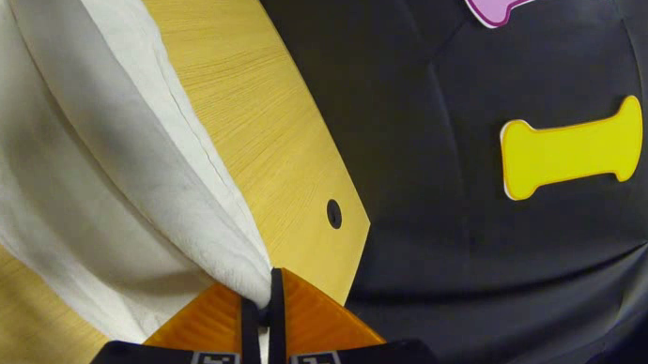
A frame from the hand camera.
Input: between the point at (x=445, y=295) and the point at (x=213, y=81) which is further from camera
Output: The point at (x=445, y=295)
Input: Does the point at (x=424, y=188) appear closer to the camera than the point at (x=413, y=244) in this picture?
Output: Yes
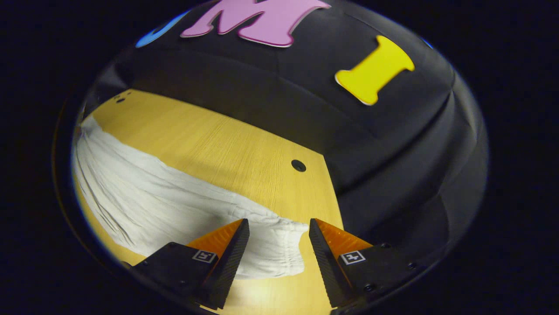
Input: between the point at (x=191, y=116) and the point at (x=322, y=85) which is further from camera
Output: The point at (x=191, y=116)
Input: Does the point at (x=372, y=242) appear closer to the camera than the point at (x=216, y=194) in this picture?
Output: No
